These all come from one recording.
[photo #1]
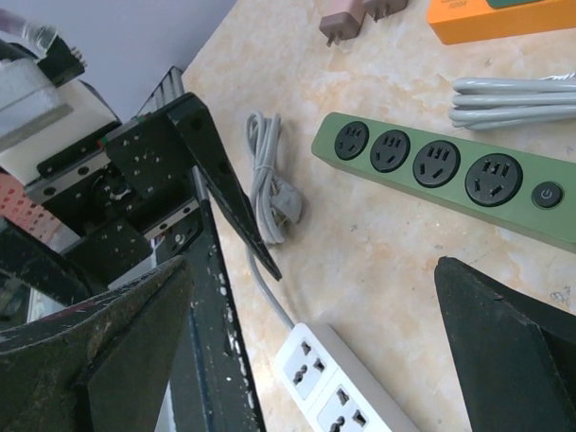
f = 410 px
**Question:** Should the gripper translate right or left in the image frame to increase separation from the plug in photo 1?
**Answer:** Left

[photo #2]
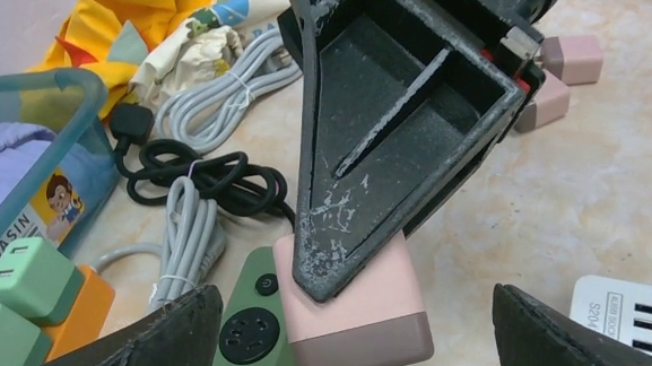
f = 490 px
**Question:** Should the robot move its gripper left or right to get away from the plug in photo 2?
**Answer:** Right

